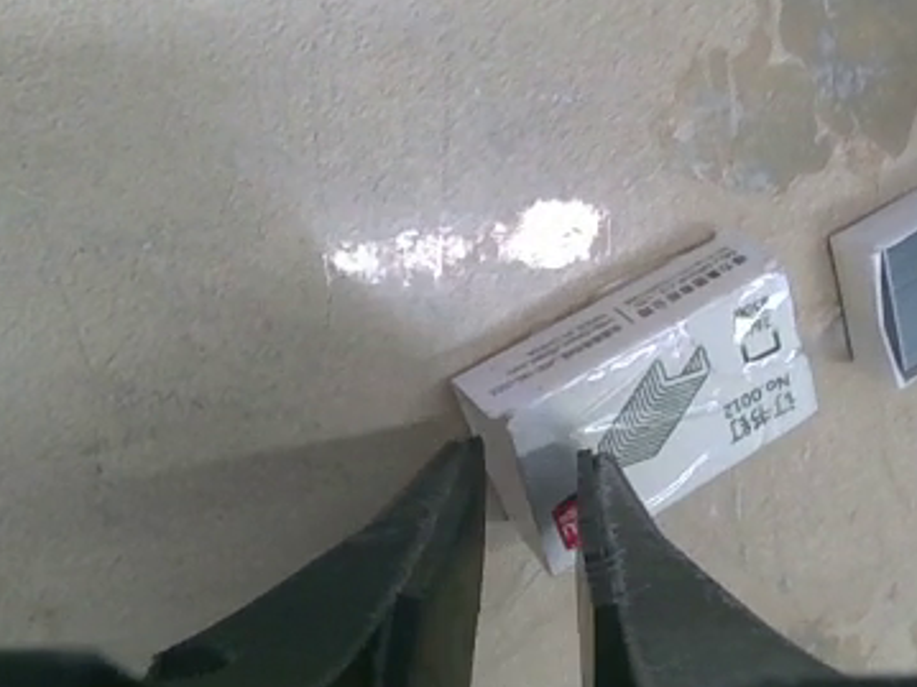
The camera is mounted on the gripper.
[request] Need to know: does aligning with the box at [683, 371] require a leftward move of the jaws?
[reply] No.
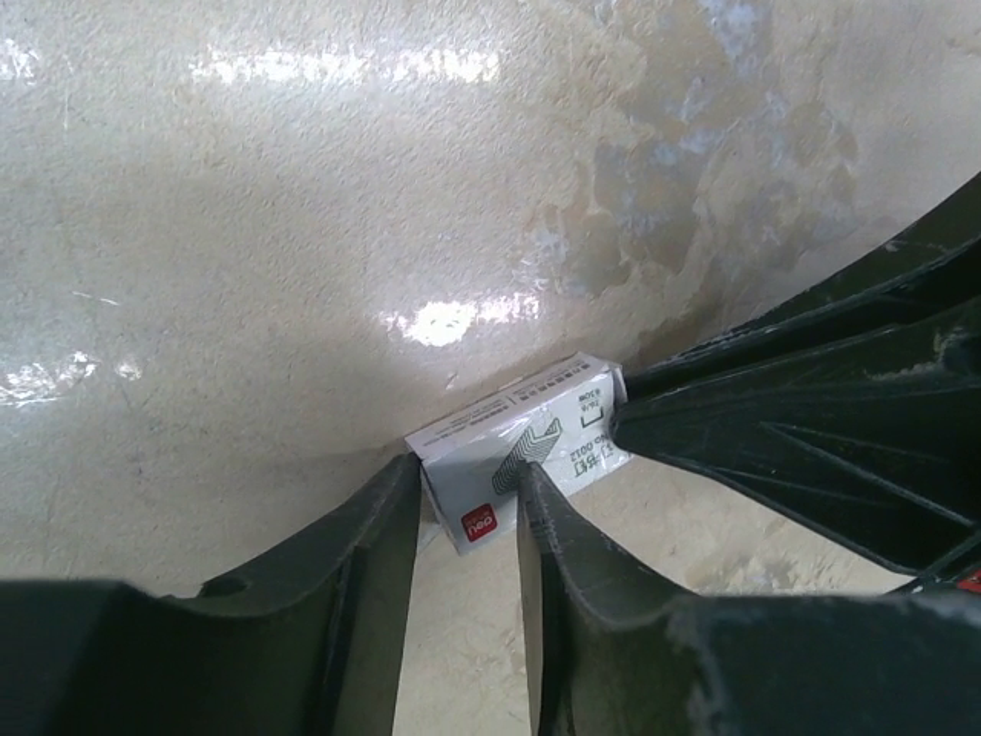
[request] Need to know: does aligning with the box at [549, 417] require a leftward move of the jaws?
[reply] No.
